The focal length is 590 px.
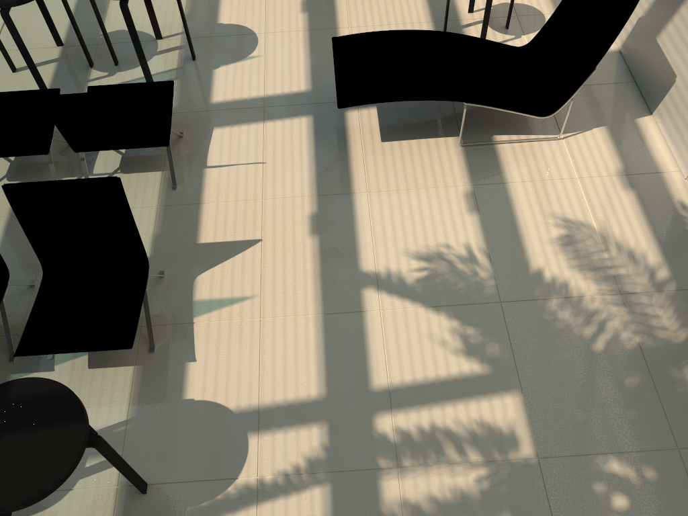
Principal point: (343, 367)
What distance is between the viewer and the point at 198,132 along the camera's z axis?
16.4 ft

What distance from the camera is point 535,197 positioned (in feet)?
14.7

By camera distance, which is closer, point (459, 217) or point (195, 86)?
point (459, 217)

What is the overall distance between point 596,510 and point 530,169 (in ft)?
8.98

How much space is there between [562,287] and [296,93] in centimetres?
295

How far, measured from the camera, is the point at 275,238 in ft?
14.3

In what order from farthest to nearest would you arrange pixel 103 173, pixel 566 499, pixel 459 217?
pixel 103 173
pixel 459 217
pixel 566 499

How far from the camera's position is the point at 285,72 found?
539 cm

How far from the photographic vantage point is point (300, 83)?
17.4 ft

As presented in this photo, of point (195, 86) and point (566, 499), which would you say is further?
point (195, 86)

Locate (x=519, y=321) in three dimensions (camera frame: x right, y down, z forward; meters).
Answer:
(1.17, -0.30, 3.91)

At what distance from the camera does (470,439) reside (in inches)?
138

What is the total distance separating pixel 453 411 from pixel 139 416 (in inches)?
76.8

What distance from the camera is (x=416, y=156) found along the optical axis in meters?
4.76

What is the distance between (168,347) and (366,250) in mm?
1559

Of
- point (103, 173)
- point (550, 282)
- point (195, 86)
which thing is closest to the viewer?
point (550, 282)

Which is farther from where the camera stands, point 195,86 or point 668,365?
point 195,86

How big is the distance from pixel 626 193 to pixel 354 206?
2.08 metres

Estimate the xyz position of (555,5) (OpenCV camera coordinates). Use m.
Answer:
(2.09, -3.57, 5.78)

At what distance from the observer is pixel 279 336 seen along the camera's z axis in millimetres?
3918

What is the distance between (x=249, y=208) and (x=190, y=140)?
99 cm

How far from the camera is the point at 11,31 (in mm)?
4860

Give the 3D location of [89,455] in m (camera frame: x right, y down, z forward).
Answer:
(-1.54, 0.53, 3.53)
